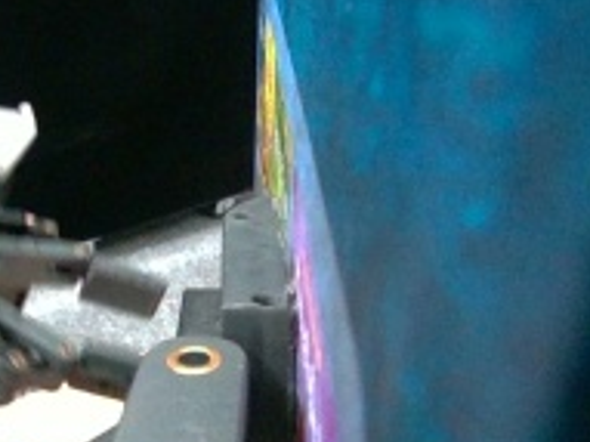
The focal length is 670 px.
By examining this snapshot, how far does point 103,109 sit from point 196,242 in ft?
1.494

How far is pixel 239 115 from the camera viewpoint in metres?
1.563

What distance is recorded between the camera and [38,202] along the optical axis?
1334mm

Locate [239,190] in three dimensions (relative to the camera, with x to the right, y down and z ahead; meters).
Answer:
(-0.143, -0.078, 1.691)

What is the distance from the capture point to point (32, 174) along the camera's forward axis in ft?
4.245

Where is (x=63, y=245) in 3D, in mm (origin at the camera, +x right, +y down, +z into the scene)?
(-114, 12, 323)

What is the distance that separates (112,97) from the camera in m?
1.328

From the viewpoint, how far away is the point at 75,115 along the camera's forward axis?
50.84 inches

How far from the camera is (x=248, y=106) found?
1.563 metres

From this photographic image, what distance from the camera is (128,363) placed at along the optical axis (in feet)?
0.890

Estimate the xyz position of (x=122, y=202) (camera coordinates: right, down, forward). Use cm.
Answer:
(-38.9, -4.2, 148.3)

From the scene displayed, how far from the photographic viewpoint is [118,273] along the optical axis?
33.8 cm

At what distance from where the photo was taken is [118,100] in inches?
52.82
